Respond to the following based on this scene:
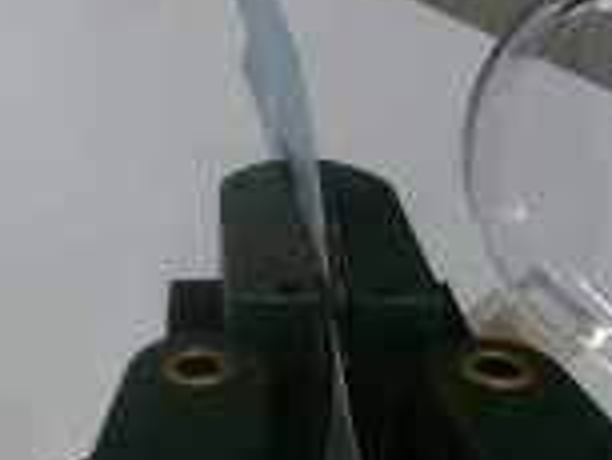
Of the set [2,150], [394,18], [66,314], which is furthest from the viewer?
[394,18]

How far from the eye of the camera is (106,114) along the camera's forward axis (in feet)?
0.947

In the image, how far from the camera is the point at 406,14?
369mm

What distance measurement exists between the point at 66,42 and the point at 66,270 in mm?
91

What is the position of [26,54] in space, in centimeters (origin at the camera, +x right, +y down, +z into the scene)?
(-9.6, -6.0, 29.0)

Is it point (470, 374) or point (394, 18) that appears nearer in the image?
point (470, 374)

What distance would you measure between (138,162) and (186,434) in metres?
0.224

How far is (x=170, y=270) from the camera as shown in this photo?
26.6 centimetres

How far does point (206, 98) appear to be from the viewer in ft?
1.011

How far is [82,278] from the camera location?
0.836 ft

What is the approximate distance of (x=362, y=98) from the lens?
0.335 meters

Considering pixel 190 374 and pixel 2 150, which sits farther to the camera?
pixel 2 150

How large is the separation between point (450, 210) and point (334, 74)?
2.71 inches

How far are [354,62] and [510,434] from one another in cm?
28.5

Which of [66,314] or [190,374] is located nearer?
[190,374]

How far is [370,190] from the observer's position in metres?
0.123

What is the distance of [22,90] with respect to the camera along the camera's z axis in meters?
0.282

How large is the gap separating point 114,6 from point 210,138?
0.065 m

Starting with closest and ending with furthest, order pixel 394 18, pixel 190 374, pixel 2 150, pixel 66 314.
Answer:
pixel 190 374 → pixel 66 314 → pixel 2 150 → pixel 394 18

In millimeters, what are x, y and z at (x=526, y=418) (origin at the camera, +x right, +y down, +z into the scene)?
(18, 15, 72)

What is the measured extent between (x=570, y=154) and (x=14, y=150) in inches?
8.56

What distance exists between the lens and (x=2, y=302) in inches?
9.53

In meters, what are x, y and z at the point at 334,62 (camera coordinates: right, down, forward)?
(0.010, -0.065, 0.340)
